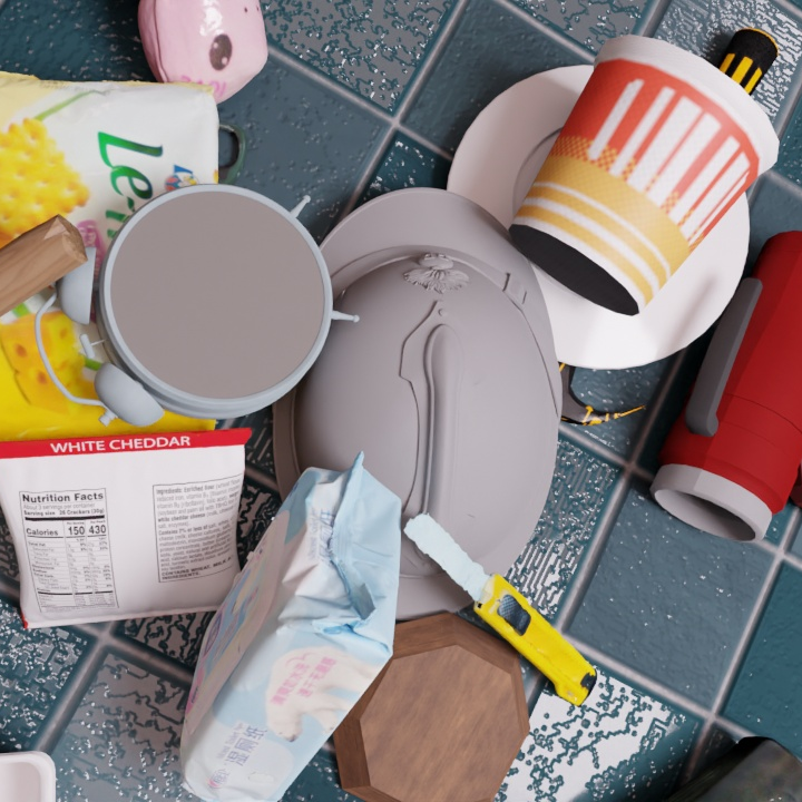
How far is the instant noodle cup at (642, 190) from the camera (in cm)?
61.2
